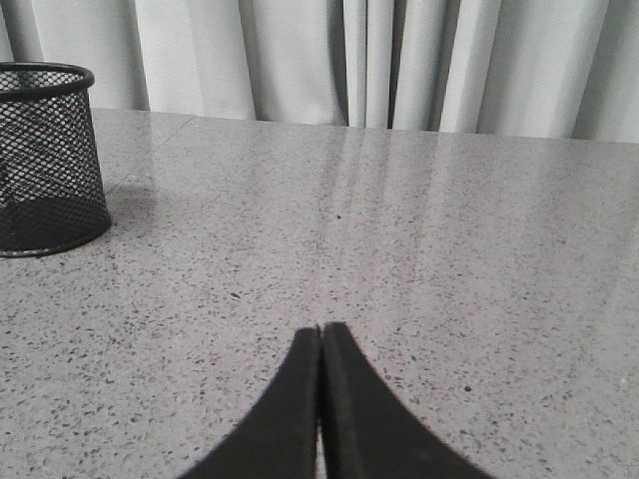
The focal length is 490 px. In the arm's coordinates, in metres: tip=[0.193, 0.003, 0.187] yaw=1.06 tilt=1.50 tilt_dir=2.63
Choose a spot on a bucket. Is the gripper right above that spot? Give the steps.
Bucket: pixel (44, 160)
Where the gripper would land: below the image
Gap right in the image: about -0.153 m
Gap up in the image: about 0.173 m
Image right, in the arm's axes = (cos(yaw), sin(yaw)) = (cos(1.06), sin(1.06)) = (0.489, 0.872)
Image up, in the arm's axes = (-sin(yaw), cos(yaw)) = (-0.872, 0.489)
Move = gap right * image right + gap up * image up = -0.153 * (0.489, 0.872) + 0.173 * (-0.872, 0.489) = (-0.226, -0.049) m
New position = tip + move = (0.193, 0.003) + (-0.226, -0.049) = (-0.033, -0.046) m
Length of the move = sqrt((-0.226)^2 + (-0.049)^2) = 0.231 m
Lined up (within 0.02 m)? 0.231 >= 0.02, so no
